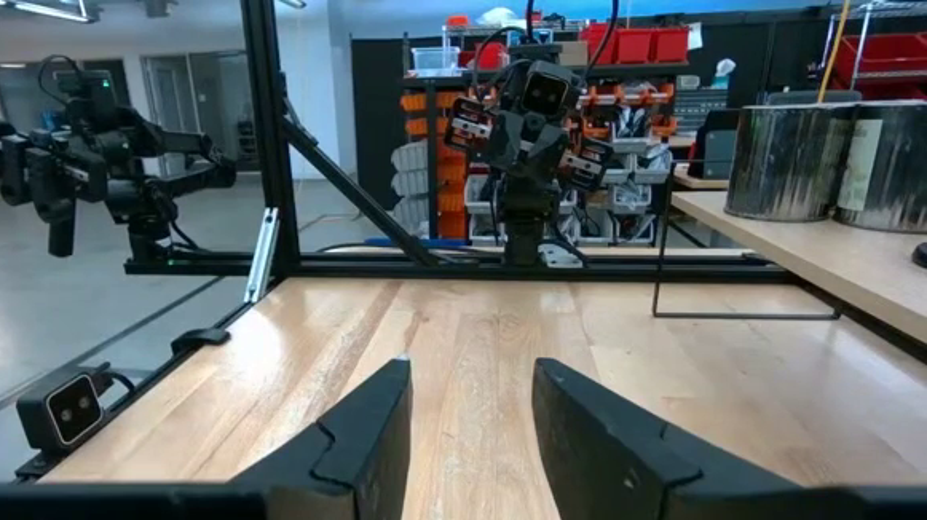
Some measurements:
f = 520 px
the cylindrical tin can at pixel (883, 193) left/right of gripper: right
